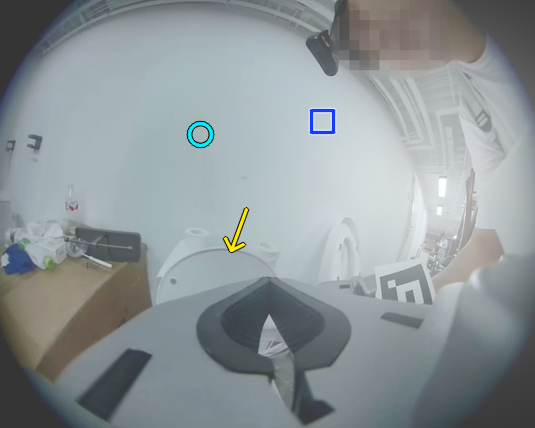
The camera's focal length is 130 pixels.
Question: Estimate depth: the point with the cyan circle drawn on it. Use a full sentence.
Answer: The point with the cyan circle drawn on it sits 46.4 centimeters from the camera.

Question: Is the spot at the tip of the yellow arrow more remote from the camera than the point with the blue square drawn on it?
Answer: No.

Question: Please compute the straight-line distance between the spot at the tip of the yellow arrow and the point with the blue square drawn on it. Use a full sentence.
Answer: Going straight from the spot at the tip of the yellow arrow to the point with the blue square drawn on it covers 89.9 centimeters.

